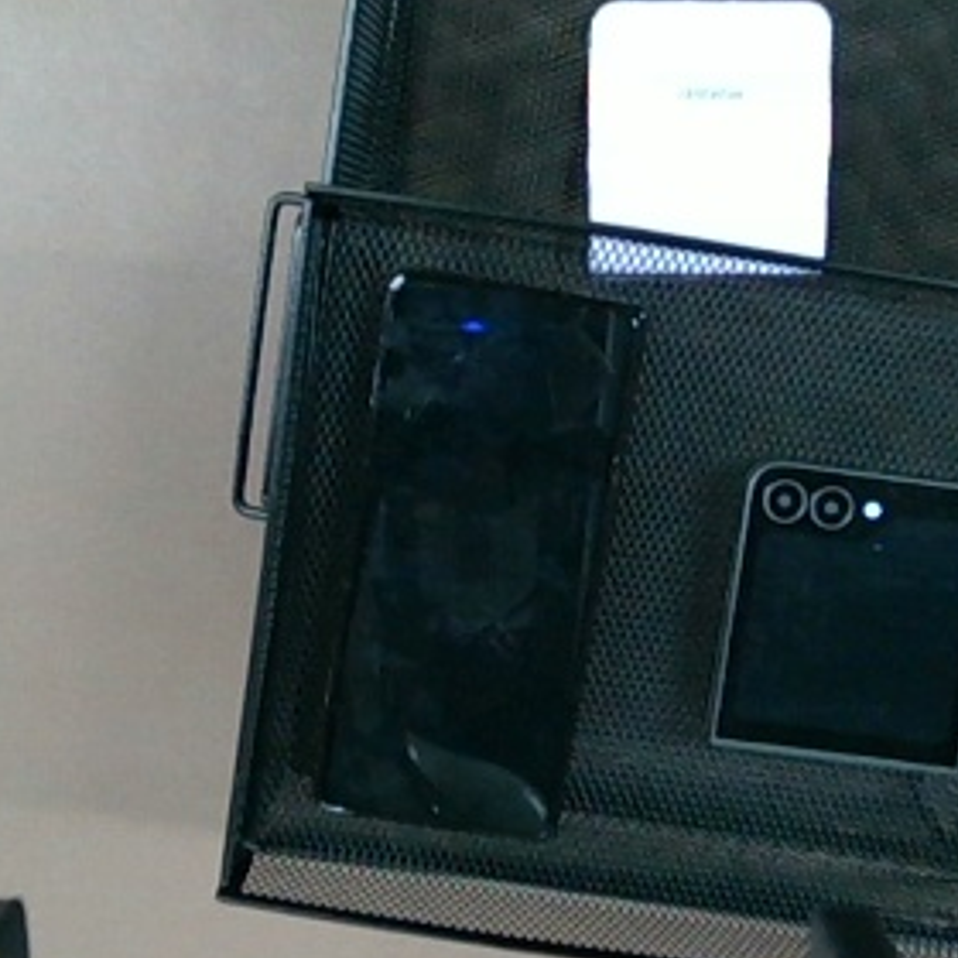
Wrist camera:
### Does a 6 inches opening suffice to grasp the phone near (497, 378) across its width? Reply YES or NO.
YES

### Length of the phone near (497, 378) (longest side)?
6.2 inches

### Find the distance between the phone near (497, 378) and the camera.
14.6 inches

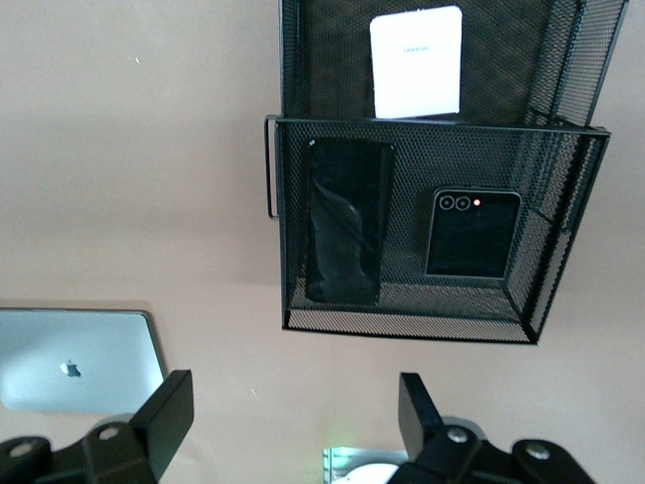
### Find the distance between the phone near (474, 222) and the camera.
13.2 inches

